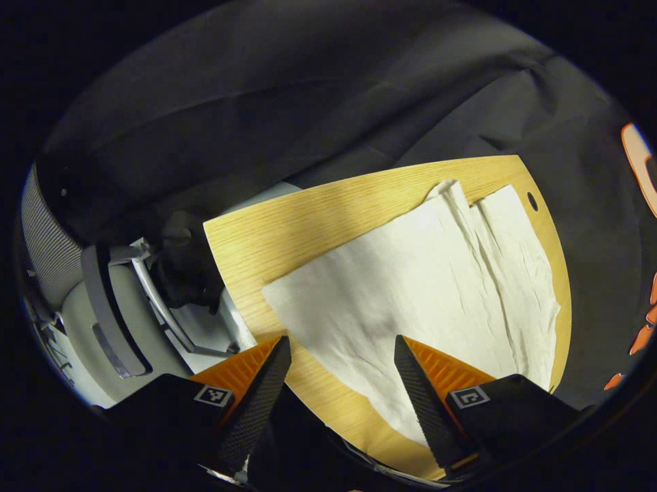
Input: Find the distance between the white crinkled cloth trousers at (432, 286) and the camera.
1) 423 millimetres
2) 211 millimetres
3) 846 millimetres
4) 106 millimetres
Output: 2
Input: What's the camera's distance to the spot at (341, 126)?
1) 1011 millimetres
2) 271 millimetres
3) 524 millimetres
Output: 3
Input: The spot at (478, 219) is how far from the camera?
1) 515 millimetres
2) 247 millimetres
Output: 2
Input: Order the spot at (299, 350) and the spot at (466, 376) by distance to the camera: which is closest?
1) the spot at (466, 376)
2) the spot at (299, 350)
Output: 1
